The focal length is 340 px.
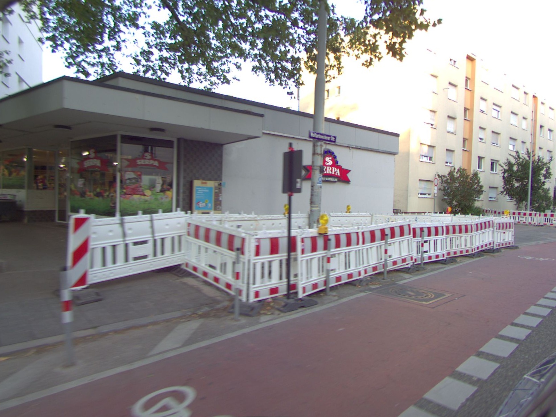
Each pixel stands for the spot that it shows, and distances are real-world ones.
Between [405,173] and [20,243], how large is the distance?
24943 millimetres

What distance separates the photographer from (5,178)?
12656 mm

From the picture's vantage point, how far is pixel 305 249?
5384 mm

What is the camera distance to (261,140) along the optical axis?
37.0 feet

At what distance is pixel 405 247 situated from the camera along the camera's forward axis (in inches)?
326

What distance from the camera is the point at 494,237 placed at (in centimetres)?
1264

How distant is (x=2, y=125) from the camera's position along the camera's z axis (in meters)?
8.35

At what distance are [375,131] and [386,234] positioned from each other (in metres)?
8.51

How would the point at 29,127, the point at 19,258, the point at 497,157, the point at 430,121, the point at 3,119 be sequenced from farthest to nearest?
the point at 497,157
the point at 430,121
the point at 29,127
the point at 3,119
the point at 19,258

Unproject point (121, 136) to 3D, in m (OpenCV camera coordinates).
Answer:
(-4.46, -1.98, 9.57)

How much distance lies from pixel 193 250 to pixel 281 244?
196 cm

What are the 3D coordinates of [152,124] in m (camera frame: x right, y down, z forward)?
(-2.95, -1.89, 7.90)

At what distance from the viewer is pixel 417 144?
26974 mm

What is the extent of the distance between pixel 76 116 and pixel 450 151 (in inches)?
1204

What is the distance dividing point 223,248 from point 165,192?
179 inches

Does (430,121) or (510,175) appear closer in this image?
(430,121)

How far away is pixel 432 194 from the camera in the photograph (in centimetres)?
2861

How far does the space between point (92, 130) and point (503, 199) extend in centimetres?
4099

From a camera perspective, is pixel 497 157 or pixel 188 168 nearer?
pixel 188 168

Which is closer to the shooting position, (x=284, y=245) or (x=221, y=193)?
(x=284, y=245)

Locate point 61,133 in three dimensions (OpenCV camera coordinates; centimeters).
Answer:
(-615, -205, 944)

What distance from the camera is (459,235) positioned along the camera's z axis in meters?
10.5

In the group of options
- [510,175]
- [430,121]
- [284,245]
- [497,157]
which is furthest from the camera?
[497,157]
